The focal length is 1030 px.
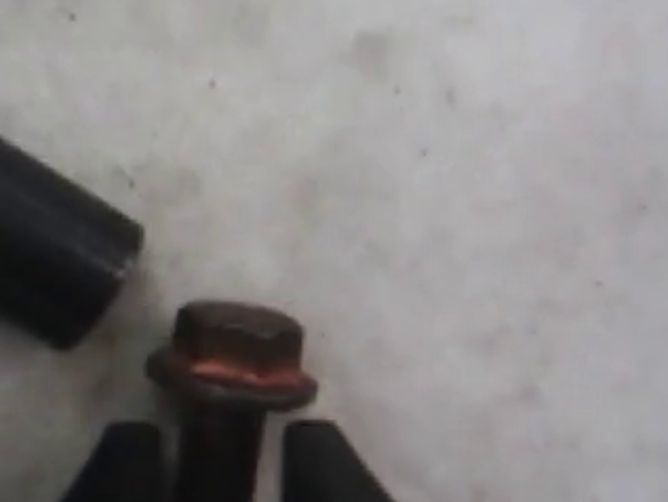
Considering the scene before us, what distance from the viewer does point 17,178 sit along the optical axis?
107mm

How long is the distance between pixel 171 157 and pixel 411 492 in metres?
0.056

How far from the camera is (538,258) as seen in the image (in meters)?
0.149

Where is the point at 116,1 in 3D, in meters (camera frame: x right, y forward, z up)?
(-0.026, 0.124, 0.031)

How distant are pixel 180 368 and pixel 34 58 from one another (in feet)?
0.138

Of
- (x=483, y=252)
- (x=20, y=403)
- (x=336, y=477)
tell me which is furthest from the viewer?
(x=483, y=252)

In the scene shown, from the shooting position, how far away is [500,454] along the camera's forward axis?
5.86 inches

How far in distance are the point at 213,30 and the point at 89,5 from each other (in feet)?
0.052

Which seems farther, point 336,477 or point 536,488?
point 536,488

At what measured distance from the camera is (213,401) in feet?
0.353

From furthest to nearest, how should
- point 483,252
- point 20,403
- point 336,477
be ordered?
point 483,252 > point 20,403 > point 336,477

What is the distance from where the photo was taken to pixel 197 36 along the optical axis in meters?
0.128

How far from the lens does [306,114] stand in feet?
0.441

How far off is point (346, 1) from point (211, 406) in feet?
0.189

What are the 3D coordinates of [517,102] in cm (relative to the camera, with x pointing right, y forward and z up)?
(2.5, 14.6, 2.1)

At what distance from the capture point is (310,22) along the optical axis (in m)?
0.134

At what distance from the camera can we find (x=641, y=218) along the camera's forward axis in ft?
0.508

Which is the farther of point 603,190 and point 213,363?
point 603,190

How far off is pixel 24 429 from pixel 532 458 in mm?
71

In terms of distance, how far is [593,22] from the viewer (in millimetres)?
149

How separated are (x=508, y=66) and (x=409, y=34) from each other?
0.015 metres

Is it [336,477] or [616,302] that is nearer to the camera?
[336,477]

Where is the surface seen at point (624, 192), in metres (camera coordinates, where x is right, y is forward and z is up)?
(0.041, 0.153, 0.008)
